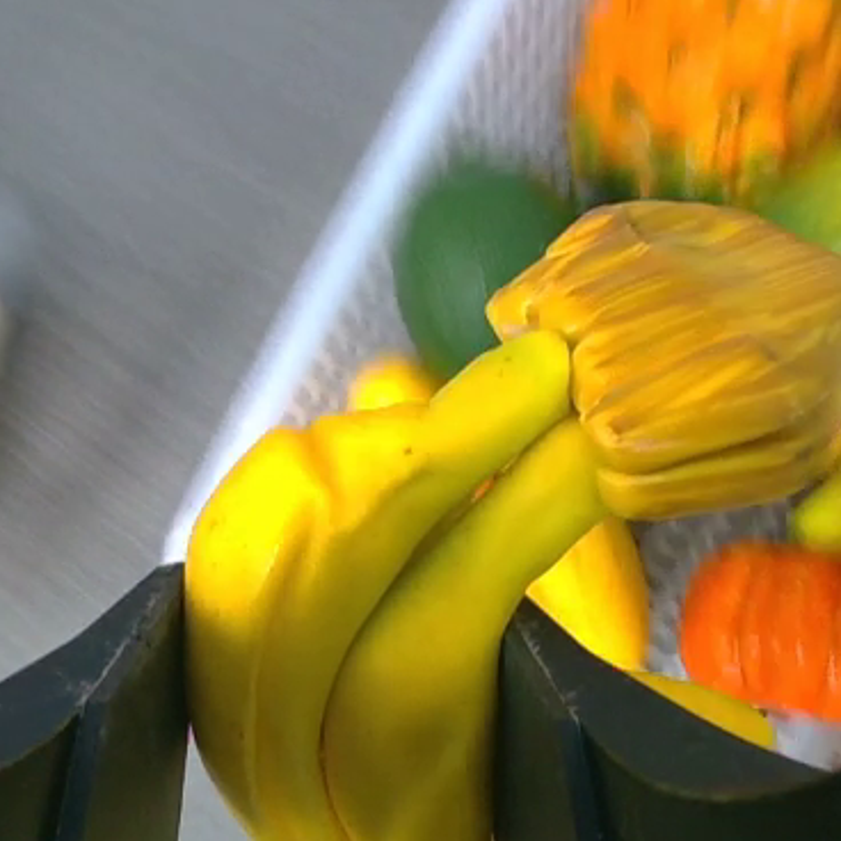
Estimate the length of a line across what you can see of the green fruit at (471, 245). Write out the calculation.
Physical span ≈ 6.2 cm
Edge pixels: (413, 340), (518, 171)
Apparent span = √((518 − 413)² + (340 − 171)²) = 199 px
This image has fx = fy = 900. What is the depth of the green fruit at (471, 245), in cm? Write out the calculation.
Distance = focal length × physical span / apparent span = 900 × 6.2 / 199 = 28.0 cm
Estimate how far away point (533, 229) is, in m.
0.273
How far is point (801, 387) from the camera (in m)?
0.106
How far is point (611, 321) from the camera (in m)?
0.115
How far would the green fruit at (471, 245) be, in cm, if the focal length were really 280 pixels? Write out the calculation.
Distance = focal length × physical span / apparent span = 280 × 6.2 / 199 = 8.7 cm
